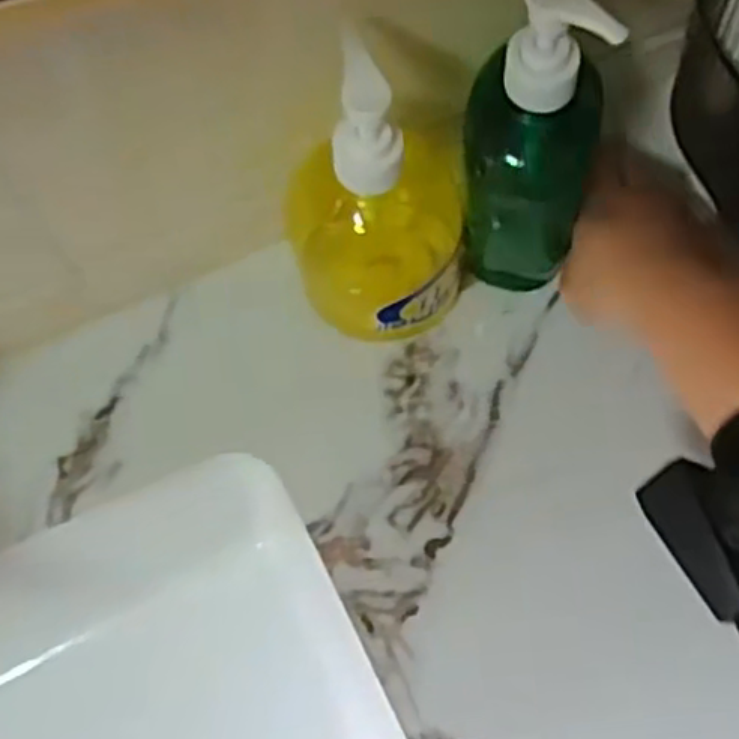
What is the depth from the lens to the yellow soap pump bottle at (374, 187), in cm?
45.4
